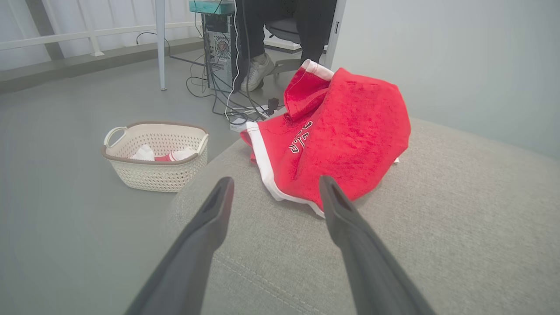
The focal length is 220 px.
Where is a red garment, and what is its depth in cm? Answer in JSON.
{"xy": [341, 136], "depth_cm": 24.1}
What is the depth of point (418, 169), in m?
0.30
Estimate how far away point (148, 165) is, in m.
0.66
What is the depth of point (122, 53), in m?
1.47
